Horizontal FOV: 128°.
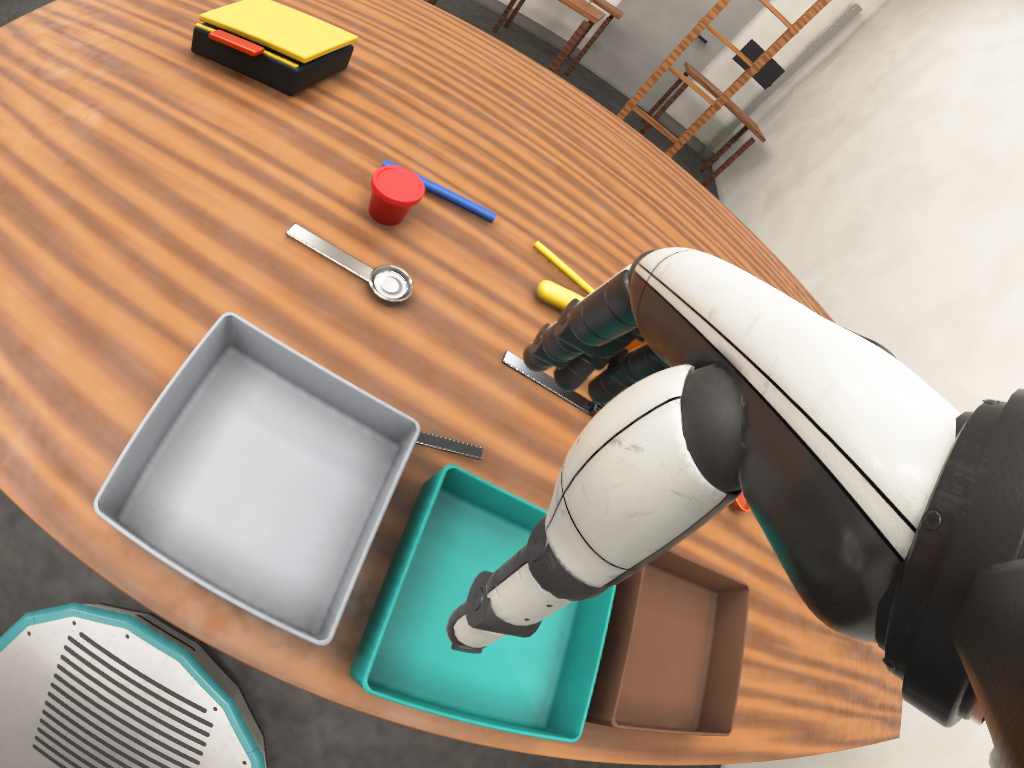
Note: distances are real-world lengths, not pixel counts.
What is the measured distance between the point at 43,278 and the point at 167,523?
300 millimetres

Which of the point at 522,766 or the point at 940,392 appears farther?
the point at 940,392

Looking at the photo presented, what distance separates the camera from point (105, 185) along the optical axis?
0.355 metres

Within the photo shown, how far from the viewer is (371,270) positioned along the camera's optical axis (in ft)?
1.616

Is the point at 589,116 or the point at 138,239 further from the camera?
the point at 589,116

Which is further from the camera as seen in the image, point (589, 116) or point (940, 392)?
point (940, 392)

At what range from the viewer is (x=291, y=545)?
33.2 centimetres

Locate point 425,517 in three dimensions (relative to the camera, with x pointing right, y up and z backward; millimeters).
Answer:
(-68, -105, -347)

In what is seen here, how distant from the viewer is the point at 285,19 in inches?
21.18

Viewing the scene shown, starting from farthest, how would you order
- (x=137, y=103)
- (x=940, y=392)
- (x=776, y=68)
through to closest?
(x=776, y=68)
(x=940, y=392)
(x=137, y=103)

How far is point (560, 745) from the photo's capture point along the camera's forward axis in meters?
0.356

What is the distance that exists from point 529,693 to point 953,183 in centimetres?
280.0

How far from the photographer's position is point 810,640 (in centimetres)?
60.9

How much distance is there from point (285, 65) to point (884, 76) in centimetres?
398.5

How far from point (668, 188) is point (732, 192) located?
10.653 feet

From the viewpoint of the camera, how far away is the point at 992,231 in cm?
114.1

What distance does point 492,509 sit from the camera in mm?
428

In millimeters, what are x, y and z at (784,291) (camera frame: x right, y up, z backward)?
(844, 286, -1229)

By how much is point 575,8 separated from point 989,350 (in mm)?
2948

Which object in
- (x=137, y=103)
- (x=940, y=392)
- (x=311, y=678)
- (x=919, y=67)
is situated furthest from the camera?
(x=919, y=67)

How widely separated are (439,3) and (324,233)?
4.144m

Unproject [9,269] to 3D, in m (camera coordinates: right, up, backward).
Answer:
(-0.529, 0.121, -0.260)

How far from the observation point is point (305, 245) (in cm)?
46.4
